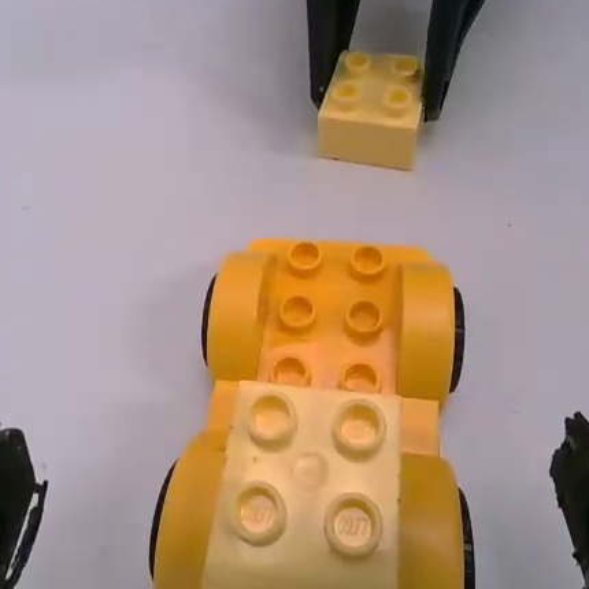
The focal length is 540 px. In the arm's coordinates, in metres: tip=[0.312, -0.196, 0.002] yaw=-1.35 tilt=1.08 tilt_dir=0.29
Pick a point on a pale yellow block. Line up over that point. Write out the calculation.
Pale yellow block: pixel (310, 473)
Where the gripper would land: (290, 462)
Error right in the image ≈ 0.004 m
Error up in the image ≈ -0.002 m
Image right, in the arm's axes = (cos(yaw), sin(yaw)) = (cos(-1.35), sin(-1.35)) = (0.219, -0.976)
Image up, in the arm's axes = (-sin(yaw), cos(yaw)) = (0.976, 0.219)
Move = error right × image right + error up × image up = 0.004 × (0.219, -0.976) + (-0.002) × (0.976, 0.219) = (-0.001, -0.004) m
New position = tip + move = (0.312, -0.196) + (-0.001, -0.004) = (0.311, -0.200) m
Distance to move = √((-0.001)² + (-0.004)²) = 0.004 m
Lined up already (within 0.02 m)? 0.004 < 0.02, so yes
